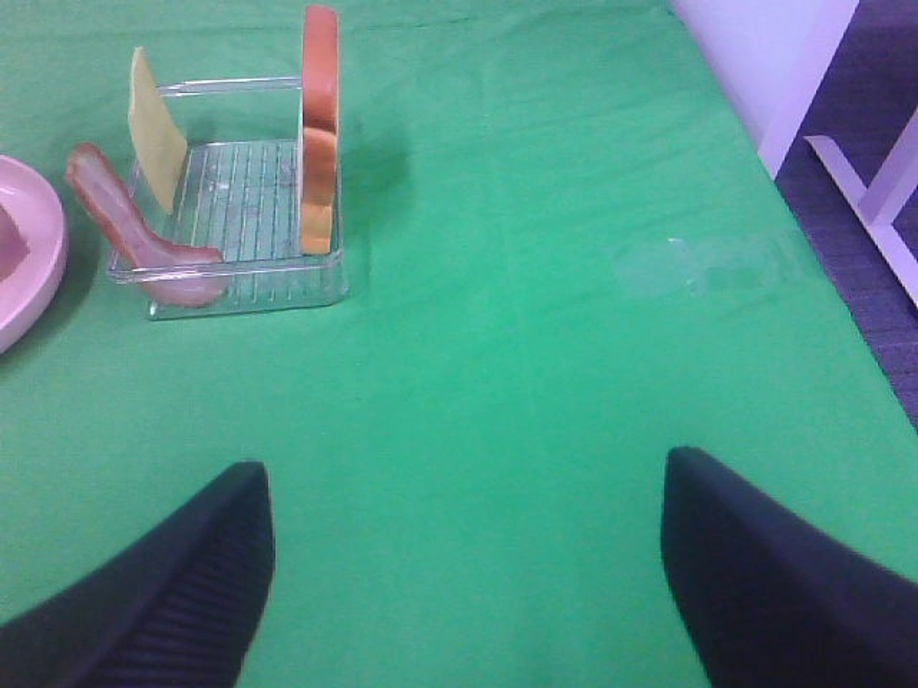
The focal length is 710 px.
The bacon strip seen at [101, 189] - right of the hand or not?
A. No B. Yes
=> A
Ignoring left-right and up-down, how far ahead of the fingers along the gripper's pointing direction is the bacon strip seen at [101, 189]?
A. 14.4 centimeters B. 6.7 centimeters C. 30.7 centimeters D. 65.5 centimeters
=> C
